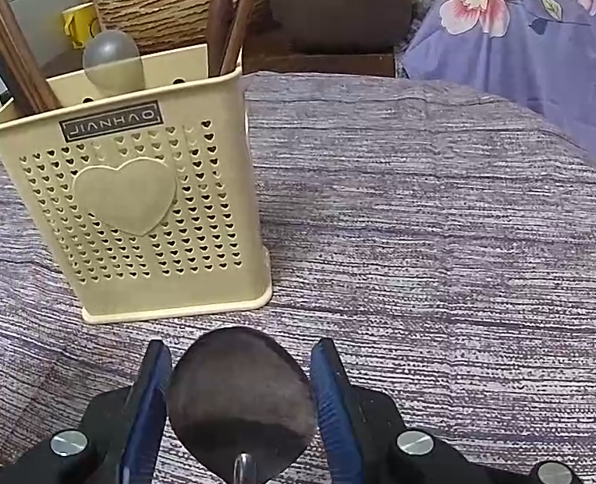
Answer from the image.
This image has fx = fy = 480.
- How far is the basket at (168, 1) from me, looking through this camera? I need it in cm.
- 72.7 centimeters
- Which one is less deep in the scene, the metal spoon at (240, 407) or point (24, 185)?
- the metal spoon at (240, 407)
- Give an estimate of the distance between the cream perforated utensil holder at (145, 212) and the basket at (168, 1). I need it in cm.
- 63.2 centimeters
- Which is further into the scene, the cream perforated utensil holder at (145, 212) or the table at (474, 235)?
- the table
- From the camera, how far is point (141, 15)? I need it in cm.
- 75.0 centimeters
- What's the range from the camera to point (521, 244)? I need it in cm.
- 32.5 centimeters
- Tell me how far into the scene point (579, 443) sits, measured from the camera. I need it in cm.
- 20.4 centimeters
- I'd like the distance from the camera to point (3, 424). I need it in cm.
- 23.9 centimeters
